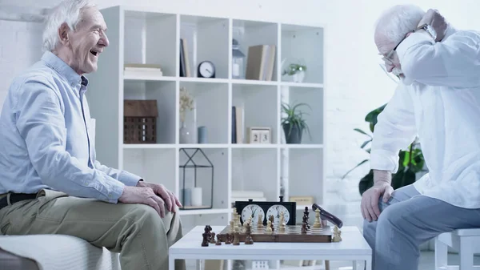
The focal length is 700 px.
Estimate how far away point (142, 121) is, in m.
4.109
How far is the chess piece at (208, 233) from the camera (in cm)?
221.9
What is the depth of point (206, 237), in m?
2.170
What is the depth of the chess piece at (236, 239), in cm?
218.6
